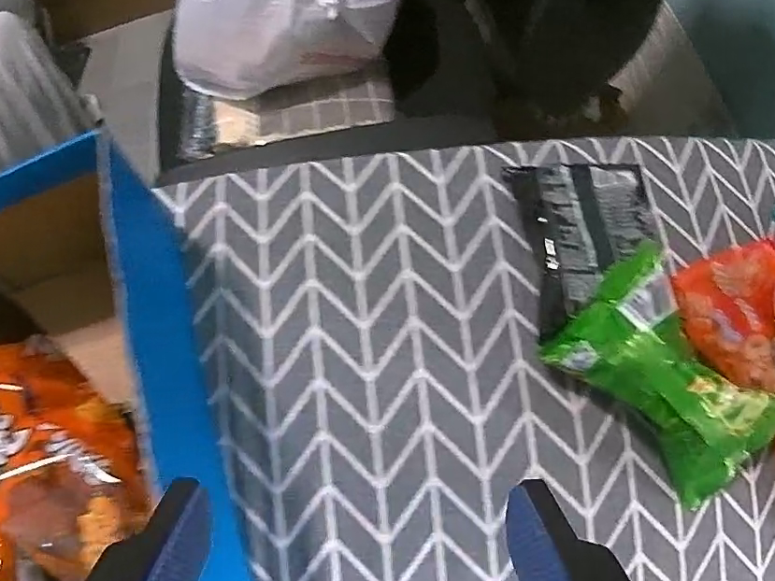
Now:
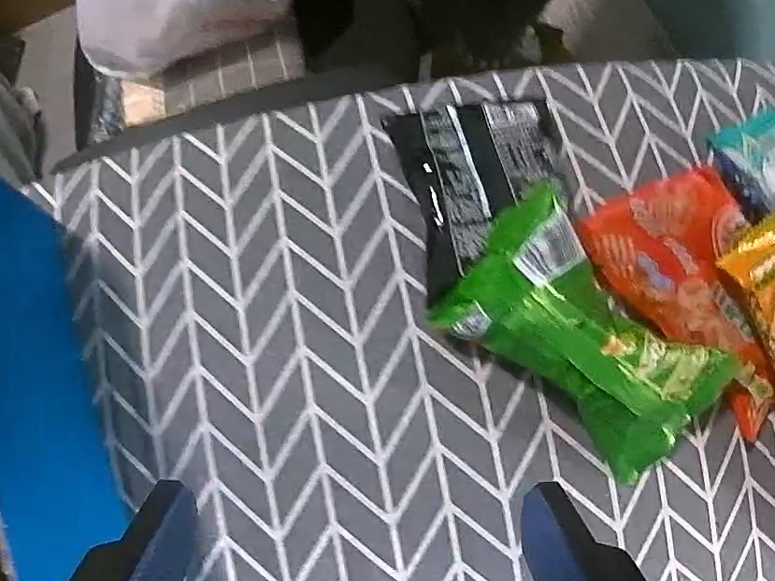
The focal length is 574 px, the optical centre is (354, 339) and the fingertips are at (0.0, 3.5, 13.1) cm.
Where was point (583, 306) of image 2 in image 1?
[677, 350]
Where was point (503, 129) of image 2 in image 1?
[606, 191]
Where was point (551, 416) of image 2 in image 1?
[632, 446]
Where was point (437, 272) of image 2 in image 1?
[549, 312]
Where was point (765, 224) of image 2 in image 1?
out of view
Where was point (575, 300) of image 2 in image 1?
[671, 344]
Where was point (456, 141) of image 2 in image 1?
[568, 198]
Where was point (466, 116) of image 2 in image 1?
[574, 176]
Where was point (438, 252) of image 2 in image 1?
[551, 295]
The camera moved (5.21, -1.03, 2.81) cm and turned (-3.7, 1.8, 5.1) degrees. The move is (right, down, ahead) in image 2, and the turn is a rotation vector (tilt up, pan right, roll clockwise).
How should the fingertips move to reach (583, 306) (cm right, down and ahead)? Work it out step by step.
Match in image 1: (677, 350)
Lens distortion: too large to triangulate
Estimated depth: about 22.1 cm
Right of the camera: about 9.3 cm
Down from the camera: about -1.3 cm
From the fingertips = (right, down, depth) - fingertips = (9.3, -1.3, 22.1) - (0.0, 3.5, 13.1) = (9.3, -4.8, 9.0) cm
Is that point where the fingertips would close? no
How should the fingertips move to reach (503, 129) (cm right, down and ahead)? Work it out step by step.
Match in image 1: (606, 191)
Lens distortion: too large to triangulate
Estimated depth: about 27.3 cm
Right of the camera: about 7.6 cm
Down from the camera: about -10.8 cm
From the fingertips = (right, down, depth) - fingertips = (7.6, -10.8, 27.3) - (0.0, 3.5, 13.1) = (7.6, -14.3, 14.2) cm
Is that point where the fingertips would close? no
